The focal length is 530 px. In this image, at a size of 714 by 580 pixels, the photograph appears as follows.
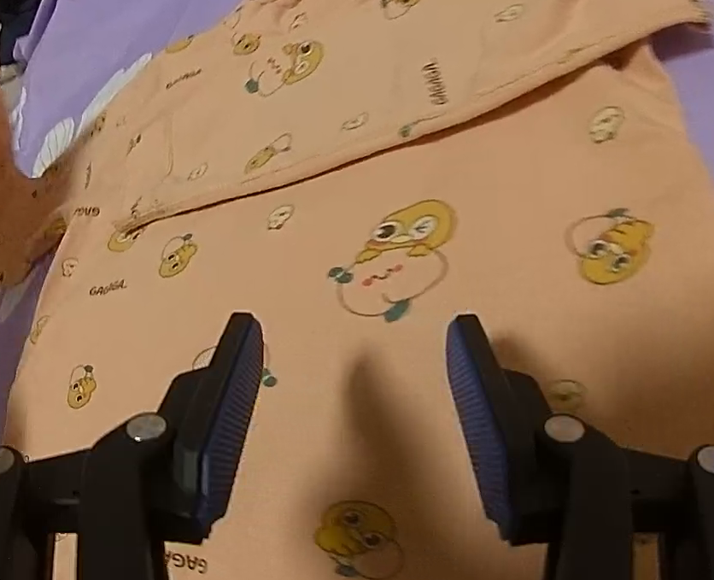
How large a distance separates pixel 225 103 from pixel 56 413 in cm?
19.4

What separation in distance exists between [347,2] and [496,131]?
0.508ft

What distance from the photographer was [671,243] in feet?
0.407

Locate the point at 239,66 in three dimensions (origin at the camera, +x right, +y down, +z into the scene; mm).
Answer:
(-71, -132, 288)

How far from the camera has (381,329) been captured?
167 millimetres

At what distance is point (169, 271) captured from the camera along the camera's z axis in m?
0.234

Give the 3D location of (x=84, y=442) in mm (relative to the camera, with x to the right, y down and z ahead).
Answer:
(-127, 77, 218)

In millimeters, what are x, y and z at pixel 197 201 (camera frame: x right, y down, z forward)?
(-78, -42, 246)

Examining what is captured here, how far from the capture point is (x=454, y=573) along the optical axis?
123 mm

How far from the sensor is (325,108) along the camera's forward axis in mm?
228

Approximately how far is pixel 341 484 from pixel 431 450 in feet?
0.098

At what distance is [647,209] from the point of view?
0.433 feet

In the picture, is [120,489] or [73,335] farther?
[73,335]

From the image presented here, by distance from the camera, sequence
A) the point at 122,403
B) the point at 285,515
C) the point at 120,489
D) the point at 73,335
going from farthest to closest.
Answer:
the point at 73,335, the point at 122,403, the point at 285,515, the point at 120,489

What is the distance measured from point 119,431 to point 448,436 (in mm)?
90

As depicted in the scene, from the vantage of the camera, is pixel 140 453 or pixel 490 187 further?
pixel 490 187

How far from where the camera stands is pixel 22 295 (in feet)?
1.085

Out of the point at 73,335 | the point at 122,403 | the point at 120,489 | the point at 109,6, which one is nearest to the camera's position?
the point at 120,489

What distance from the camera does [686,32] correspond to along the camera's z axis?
0.495 ft

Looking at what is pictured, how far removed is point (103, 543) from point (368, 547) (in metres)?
0.096

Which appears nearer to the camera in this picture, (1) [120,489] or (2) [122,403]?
(1) [120,489]

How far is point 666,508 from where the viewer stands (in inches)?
2.73

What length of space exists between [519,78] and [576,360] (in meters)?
0.102
